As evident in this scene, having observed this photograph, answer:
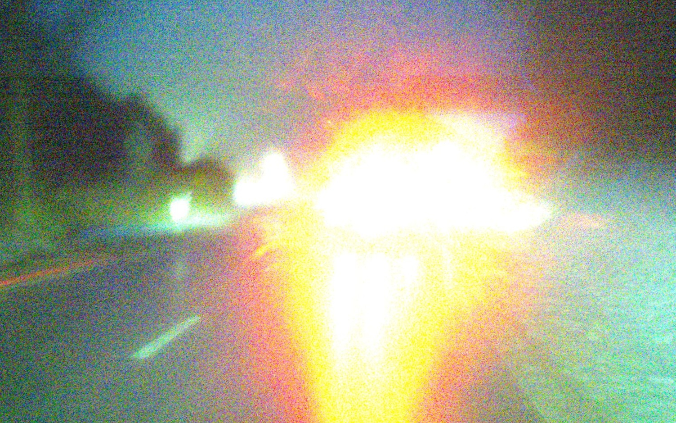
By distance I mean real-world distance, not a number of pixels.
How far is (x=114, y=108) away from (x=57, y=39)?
4095 cm

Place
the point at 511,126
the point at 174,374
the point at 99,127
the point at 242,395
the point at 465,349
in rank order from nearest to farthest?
1. the point at 242,395
2. the point at 174,374
3. the point at 465,349
4. the point at 511,126
5. the point at 99,127

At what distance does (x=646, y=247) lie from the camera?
25.0m

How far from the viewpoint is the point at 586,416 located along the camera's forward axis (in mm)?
9935

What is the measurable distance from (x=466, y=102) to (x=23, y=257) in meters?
48.2

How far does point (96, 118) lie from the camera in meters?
76.2

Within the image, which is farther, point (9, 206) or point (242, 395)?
point (9, 206)

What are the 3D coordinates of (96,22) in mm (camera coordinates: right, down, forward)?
(-5603, -4360, 35724)

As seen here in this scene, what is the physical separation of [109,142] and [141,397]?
65.7 metres

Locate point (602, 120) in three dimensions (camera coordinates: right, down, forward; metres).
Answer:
(8.46, -2.90, 49.32)

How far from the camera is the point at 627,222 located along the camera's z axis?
98.0 ft

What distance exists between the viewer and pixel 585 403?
10165mm

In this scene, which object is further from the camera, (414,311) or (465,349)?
(414,311)

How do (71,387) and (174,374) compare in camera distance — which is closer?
(71,387)

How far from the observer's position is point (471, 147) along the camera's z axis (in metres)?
73.9

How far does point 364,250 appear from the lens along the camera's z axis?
32.6m

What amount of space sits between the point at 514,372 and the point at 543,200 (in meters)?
42.7

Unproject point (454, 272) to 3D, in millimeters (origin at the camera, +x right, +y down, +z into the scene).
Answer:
(5605, 2914, 73958)

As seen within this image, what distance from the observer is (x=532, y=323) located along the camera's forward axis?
605 inches

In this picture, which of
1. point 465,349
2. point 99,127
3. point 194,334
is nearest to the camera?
point 465,349

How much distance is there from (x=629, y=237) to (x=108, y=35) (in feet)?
49.0

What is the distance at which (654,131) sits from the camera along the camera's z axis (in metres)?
34.9

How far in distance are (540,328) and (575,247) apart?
16.2 meters
